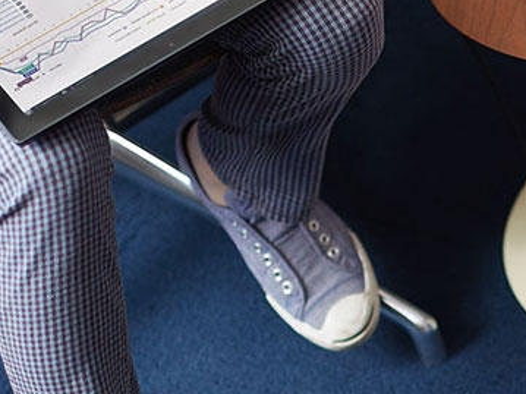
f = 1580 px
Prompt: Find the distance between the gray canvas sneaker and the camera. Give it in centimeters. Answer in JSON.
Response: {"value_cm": 152}

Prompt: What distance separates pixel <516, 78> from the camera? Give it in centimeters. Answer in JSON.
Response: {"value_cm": 179}

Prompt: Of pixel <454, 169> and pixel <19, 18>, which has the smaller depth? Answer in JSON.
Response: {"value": "pixel <19, 18>"}

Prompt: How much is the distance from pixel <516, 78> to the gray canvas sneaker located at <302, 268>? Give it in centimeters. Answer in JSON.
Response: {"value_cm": 40}

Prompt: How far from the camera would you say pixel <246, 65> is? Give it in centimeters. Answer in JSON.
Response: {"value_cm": 138}

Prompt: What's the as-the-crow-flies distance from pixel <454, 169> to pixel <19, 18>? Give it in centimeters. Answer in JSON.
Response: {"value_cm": 64}

